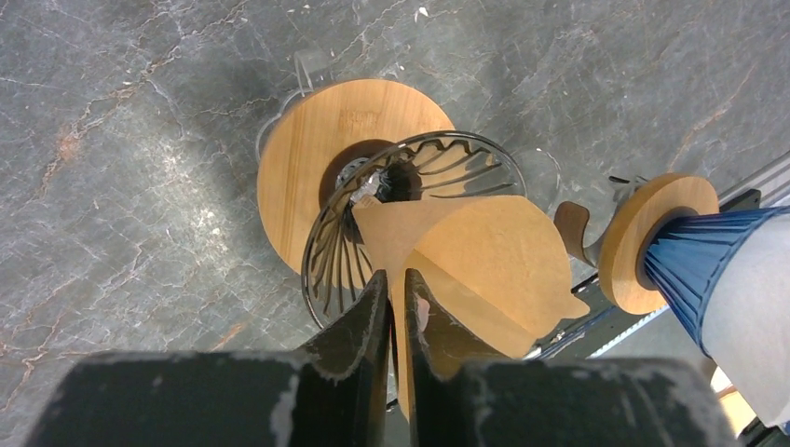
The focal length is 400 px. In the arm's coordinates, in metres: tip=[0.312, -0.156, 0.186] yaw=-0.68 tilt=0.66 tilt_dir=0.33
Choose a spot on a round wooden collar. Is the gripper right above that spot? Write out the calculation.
Round wooden collar: pixel (675, 195)
Going straight down, the gripper lands at: (362, 238)
Error right in the image ≈ 0.201 m
Error up in the image ≈ 0.000 m
Image right, in the arm's axes = (cos(yaw), sin(yaw)) = (cos(-0.68), sin(-0.68)) = (0.778, -0.629)
Image up, in the arm's axes = (-sin(yaw), cos(yaw)) = (0.629, 0.778)
Move = error right × image right + error up × image up = 0.201 × (0.778, -0.629) + 0.000 × (0.629, 0.778) = (0.156, -0.126) m
Goal = tip + move = (0.312, -0.156) + (0.156, -0.126) = (0.468, -0.282) m
Distance to move = √(0.156² + (-0.126)²) = 0.201 m
Lined up (within 0.02 m)? 0.201 ≥ 0.02, so no
